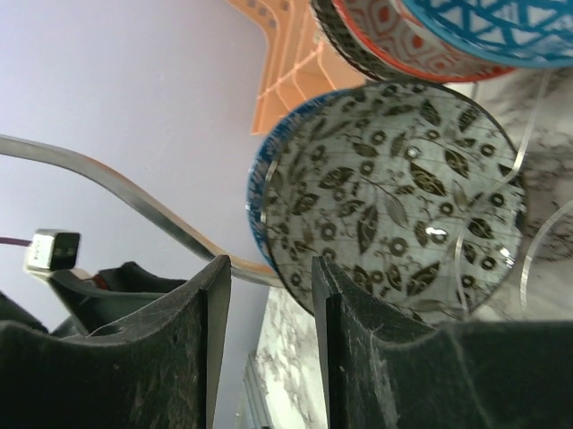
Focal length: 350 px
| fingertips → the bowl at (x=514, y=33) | 13.9 cm. |
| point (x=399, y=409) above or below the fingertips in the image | Below. |
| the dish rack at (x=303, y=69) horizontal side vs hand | Right. |
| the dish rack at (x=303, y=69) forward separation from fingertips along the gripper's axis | 27.8 cm. |
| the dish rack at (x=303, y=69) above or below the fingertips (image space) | Above. |
